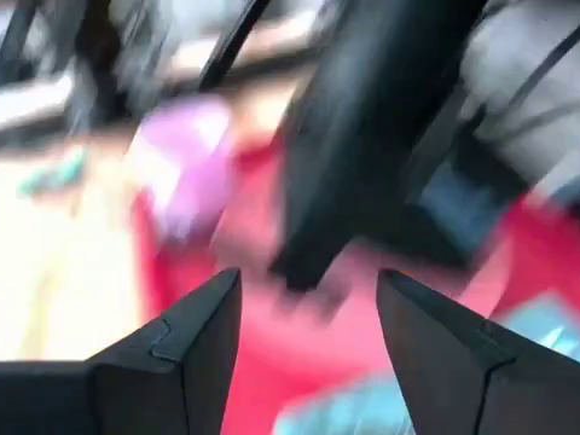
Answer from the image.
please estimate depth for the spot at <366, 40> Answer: 149 mm
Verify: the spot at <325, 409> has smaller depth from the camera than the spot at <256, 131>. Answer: Yep
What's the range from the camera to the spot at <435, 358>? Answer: 76 mm
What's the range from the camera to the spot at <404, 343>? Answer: 88 mm
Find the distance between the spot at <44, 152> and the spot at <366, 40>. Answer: 523 mm
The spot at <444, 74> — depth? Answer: 157 mm
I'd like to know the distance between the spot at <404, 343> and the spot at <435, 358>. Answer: 13 mm
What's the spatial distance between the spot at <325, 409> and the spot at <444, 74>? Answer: 218 mm
